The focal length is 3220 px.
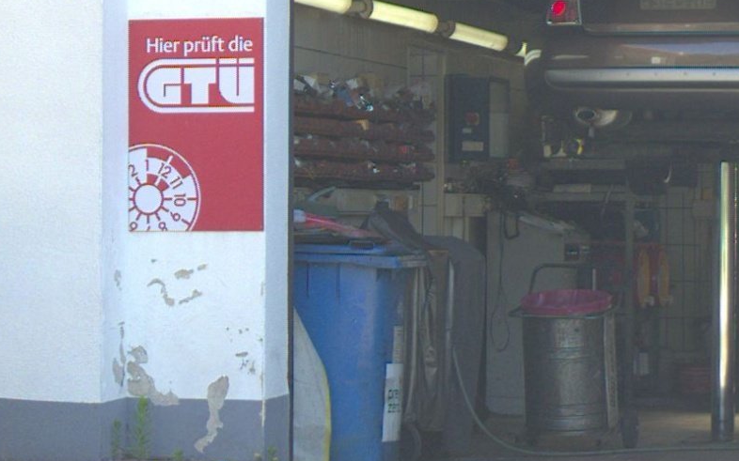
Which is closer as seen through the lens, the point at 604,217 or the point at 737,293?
the point at 604,217

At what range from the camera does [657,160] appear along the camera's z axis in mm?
16732

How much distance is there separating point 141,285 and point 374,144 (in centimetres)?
247

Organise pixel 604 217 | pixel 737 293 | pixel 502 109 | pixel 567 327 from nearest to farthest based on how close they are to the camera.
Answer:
pixel 567 327 → pixel 502 109 → pixel 604 217 → pixel 737 293

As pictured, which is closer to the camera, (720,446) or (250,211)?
(250,211)

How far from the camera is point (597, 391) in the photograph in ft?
52.8

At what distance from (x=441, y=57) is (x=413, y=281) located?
424cm

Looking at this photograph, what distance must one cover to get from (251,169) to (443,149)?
3550 millimetres

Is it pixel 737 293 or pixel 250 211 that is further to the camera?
pixel 737 293

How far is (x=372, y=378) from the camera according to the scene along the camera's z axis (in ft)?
47.0

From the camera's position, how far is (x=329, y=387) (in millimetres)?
14175

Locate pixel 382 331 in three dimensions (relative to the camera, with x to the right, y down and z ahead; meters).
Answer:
(0.06, 0.45, 14.32)

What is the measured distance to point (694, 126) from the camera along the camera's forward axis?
16.3m

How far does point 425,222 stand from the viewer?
668 inches

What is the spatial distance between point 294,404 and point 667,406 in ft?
21.7

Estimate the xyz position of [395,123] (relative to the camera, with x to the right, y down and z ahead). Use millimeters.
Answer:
(128, -534, 16188)

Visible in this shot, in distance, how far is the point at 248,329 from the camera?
13.7 m

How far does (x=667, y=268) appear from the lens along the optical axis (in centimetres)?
2007

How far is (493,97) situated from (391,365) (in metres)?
4.40

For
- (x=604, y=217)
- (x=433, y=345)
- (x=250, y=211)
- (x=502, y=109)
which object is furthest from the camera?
(x=604, y=217)

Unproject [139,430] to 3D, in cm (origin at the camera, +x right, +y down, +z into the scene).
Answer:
(-97, 84, 1362)

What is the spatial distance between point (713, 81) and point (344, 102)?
181 centimetres

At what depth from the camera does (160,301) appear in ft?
45.3
